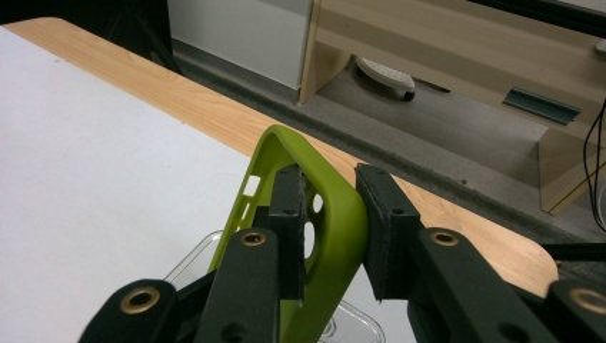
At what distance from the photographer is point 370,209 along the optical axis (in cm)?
8.2

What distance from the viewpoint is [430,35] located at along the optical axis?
42.92 inches

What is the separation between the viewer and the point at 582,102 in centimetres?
97.8

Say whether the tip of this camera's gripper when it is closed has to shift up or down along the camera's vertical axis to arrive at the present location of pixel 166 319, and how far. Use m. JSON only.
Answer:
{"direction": "down", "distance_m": 0.018}

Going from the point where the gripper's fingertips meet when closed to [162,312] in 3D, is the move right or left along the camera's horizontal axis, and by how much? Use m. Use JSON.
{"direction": "left", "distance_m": 0.032}

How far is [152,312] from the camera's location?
0.052 metres

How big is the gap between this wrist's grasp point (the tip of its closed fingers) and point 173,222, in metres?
0.179

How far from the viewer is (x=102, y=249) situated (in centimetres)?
22.3

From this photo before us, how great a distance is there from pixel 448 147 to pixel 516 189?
0.333 meters

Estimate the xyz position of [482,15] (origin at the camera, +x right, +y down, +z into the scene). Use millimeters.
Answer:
(573, -496, 979)

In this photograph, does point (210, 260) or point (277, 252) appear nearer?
point (277, 252)

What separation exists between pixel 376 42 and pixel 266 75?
580 millimetres

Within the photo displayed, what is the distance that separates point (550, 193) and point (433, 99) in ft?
2.594

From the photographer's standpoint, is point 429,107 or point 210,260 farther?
point 429,107

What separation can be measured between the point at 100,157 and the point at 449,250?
12.25 inches

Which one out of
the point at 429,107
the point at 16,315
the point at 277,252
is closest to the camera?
the point at 277,252

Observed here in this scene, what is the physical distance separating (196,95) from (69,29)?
28.0 cm

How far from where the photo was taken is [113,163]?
28.3 cm

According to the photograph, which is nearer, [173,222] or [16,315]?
[16,315]

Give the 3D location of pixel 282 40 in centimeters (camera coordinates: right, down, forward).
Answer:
(-9.0, -58.1, 138.1)

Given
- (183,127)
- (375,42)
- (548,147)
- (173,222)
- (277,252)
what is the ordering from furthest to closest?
(548,147)
(375,42)
(183,127)
(173,222)
(277,252)

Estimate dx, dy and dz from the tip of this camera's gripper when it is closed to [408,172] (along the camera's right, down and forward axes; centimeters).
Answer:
(43.9, -0.1, 120.3)

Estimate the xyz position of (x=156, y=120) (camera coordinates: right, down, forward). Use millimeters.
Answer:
(-158, -54, 335)

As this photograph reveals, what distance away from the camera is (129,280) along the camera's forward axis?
0.210 metres

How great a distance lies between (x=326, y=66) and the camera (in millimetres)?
1609

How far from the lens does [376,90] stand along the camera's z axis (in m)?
1.775

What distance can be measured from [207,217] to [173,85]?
0.254m
